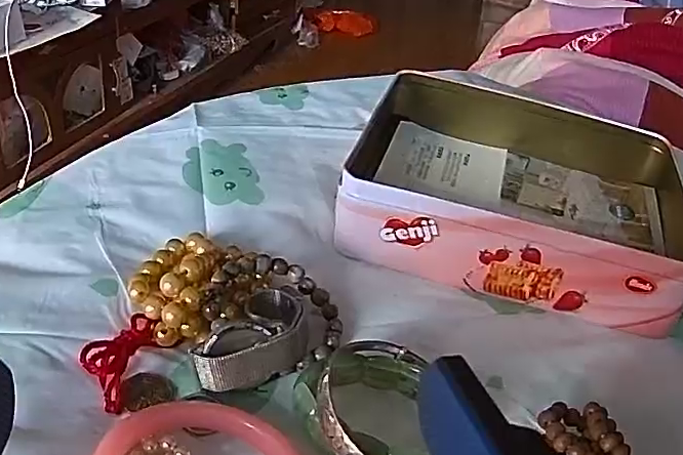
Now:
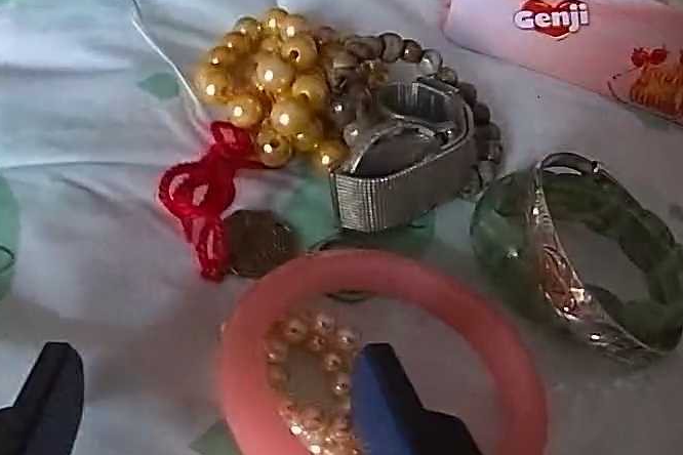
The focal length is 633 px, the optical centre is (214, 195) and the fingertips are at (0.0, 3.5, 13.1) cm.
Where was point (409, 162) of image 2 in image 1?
[243, 347]
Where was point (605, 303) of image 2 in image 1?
[370, 451]
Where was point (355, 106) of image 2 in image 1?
[224, 308]
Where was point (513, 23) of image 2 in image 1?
[380, 237]
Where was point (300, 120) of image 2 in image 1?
[181, 317]
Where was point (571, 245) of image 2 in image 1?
[370, 408]
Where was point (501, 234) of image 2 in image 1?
[305, 398]
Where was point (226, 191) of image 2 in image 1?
[123, 360]
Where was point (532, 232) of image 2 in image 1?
[320, 399]
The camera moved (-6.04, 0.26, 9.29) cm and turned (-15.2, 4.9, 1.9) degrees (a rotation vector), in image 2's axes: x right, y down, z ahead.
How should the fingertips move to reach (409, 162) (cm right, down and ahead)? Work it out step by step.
Match in image 1: (243, 347)
Lens distortion: small
Corrected for the turn = (243, 347) rotated by (15.2, -4.9, -1.9) degrees = (191, 176)
Parallax in x = 191 - 409 = -218 px
Pixels from centre = 191 - 214 = -23 px
Depth = (focal length × move right - pixels from centre × move ahead) / parallax = (633 × (-6.04) - (-23) × 9.29) / (-218) = (-3823.32 - (-213.67)) / (-218) = -3609.65 / (-218) = 16.6 cm
Right of the camera ≈ 5.3 cm
Down from the camera ≈ -0.9 cm
Offset = (right, down, depth) - fingertips = (5.3, -0.9, 16.6) - (0.0, 3.5, 13.1) = (5.3, -4.4, 3.5) cm
Between the fingers? no
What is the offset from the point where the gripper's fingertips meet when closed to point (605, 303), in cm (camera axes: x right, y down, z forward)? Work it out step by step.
Match in image 1: (370, 451)
Lens distortion: too large to triangulate
Estimated depth ≈ 13.6 cm
Right of the camera ≈ 9.9 cm
Down from the camera ≈ 2.7 cm
Offset = (right, down, depth) - fingertips = (9.9, 2.7, 13.6) - (0.0, 3.5, 13.1) = (9.9, -0.8, 0.5) cm
Between the fingers? no
